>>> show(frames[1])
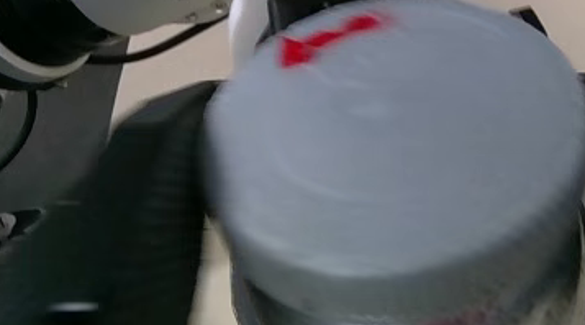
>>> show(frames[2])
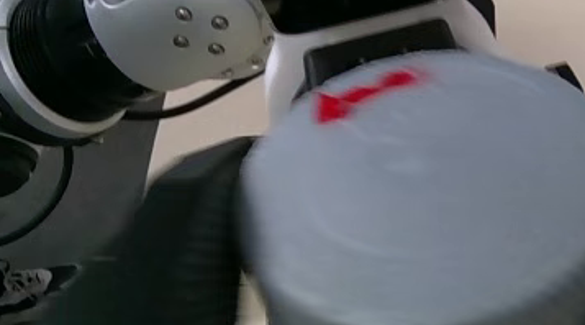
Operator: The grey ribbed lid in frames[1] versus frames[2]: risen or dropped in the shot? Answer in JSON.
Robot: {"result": "risen"}
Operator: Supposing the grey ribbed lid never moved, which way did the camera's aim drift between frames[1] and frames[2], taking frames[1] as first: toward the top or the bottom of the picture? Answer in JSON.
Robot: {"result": "the top"}
